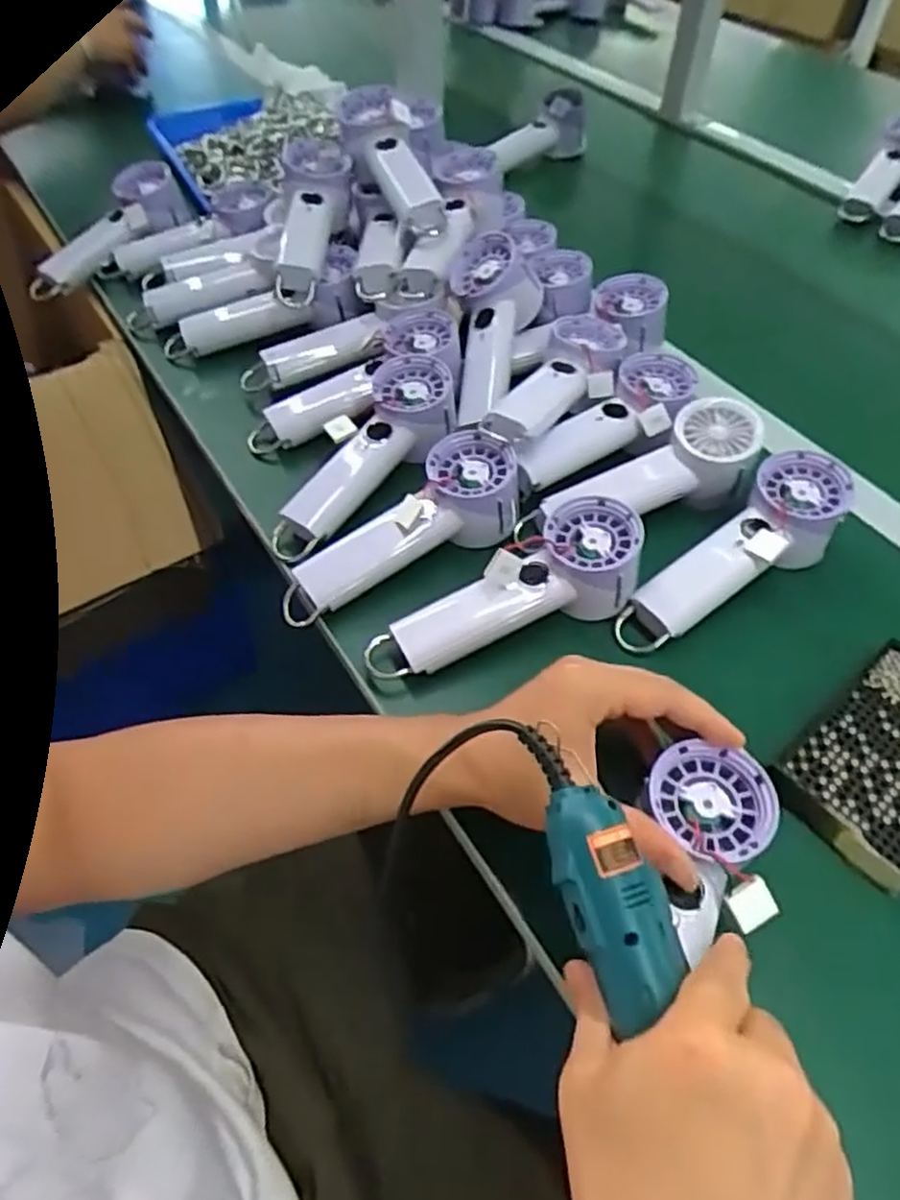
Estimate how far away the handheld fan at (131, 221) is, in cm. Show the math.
Opposite edges: (29, 287), (182, 192)
Physical size ≈ 18.6 cm
Size in the image = √((182 − 29)² + (287 − 192)²) = 180 px
Focal length ≈ 740 px
Depth = focal length × physical size ÷ size in the image = 740 × 18.6 ÷ 180 = 76.5 cm
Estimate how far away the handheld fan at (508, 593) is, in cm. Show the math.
Opposite edges: (379, 682), (628, 507)
Physical size ≈ 19.9 cm
Size in the image = √((628 − 379)² + (682 − 507)²) = 304 px
Depth = focal length × physical size ÷ size in the image = 740 × 19.9 ÷ 304 = 48.4 cm
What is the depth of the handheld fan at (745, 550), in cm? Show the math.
Opposite edges: (829, 455), (633, 655)
Physical size ≈ 19.6 cm
Size in the image = √((829 − 633)² + (655 − 455)²) = 280 px
Depth = focal length × physical size ÷ size in the image = 740 × 19.6 ÷ 280 = 51.8 cm
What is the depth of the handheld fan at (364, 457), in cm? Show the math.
Opposite edges: (446, 366), (272, 548)
Physical size ≈ 19.4 cm
Size in the image = √((446 − 272)² + (548 − 366)²) = 252 px
Depth = focal length × physical size ÷ size in the image = 740 × 19.4 ÷ 252 = 57.0 cm
